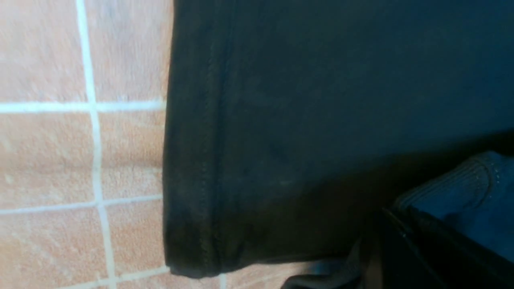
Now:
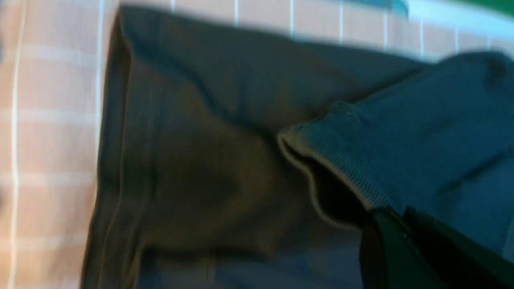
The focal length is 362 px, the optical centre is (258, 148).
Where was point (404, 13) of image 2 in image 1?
out of view
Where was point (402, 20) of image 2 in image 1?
out of view
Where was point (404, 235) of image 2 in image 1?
on the gripper
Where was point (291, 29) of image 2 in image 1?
out of view
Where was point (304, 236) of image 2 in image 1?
out of view
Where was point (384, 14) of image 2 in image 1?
out of view
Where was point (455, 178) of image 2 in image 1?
out of view
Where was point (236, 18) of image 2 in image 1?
out of view
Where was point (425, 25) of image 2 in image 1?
out of view
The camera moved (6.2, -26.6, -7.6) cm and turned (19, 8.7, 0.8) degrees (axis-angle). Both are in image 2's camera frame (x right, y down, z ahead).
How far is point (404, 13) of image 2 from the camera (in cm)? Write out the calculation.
Match in image 1: out of view, so can't triangulate
Estimated depth ≈ 32.7 cm
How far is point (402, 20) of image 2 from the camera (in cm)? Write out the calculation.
Match in image 1: out of view, so can't triangulate
Estimated depth ≈ 32.5 cm
